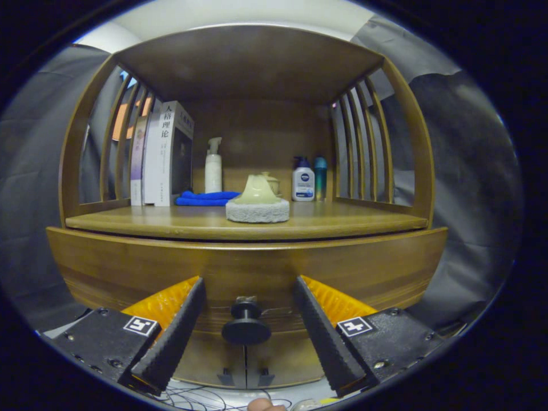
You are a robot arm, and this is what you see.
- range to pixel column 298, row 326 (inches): 5.8
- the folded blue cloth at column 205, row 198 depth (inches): 13.7
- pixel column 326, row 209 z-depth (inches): 12.7
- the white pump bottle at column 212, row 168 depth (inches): 17.2
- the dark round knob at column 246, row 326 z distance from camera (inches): 3.8
